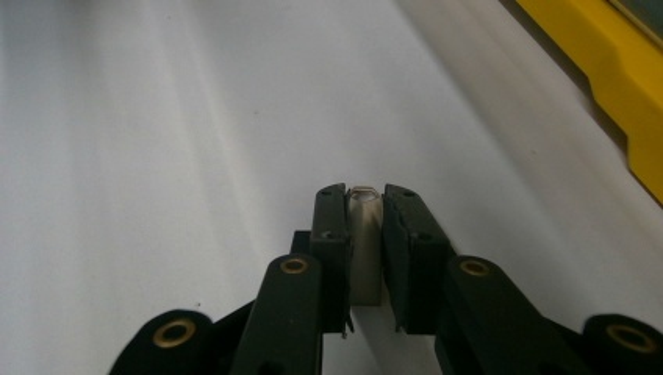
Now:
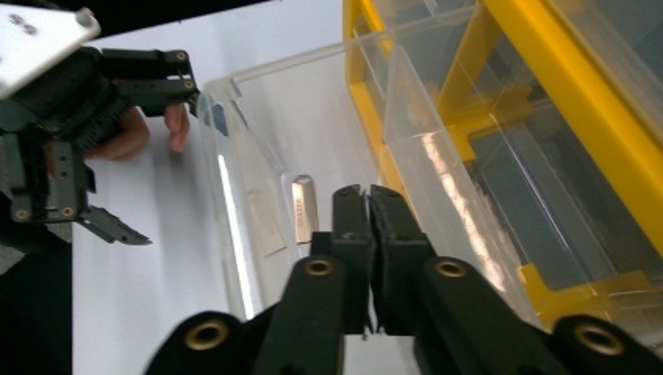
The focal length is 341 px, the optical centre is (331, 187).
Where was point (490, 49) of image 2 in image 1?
out of view
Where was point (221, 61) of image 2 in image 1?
out of view
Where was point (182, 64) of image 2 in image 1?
out of view
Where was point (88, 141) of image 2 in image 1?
out of view
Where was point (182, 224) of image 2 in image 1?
[55, 42]
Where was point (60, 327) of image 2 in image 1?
out of view
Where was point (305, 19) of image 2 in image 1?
out of view
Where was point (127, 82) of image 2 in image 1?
out of view
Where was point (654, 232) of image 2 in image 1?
out of view
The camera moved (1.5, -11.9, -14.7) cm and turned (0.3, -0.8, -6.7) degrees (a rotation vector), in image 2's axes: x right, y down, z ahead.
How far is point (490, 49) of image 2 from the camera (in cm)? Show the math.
Same point in image 1: out of view, so can't triangulate
Depth ≈ 15.0 cm
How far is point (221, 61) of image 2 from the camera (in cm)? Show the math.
Same point in image 1: out of view, so can't triangulate
Depth ≈ 38.1 cm
